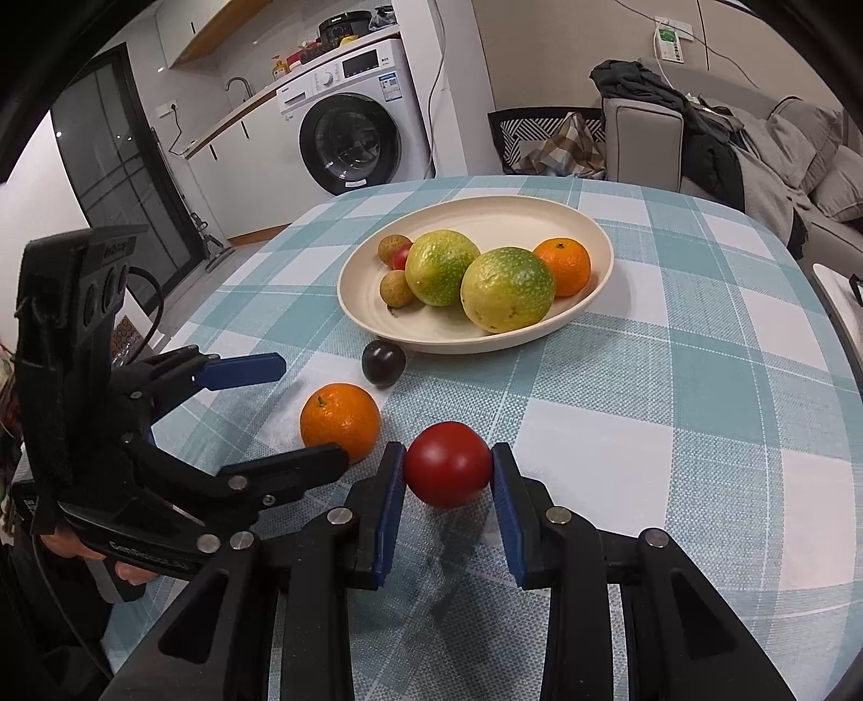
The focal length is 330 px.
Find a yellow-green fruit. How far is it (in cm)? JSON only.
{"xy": [397, 293], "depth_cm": 22.5}
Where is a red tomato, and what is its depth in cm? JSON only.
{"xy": [447, 461], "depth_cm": 10.7}
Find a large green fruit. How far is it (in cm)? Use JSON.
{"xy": [507, 288], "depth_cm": 16.7}
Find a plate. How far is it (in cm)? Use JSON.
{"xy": [495, 220], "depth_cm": 29.6}
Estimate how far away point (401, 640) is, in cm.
10.4
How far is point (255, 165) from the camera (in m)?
1.401
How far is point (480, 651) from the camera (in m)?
0.096
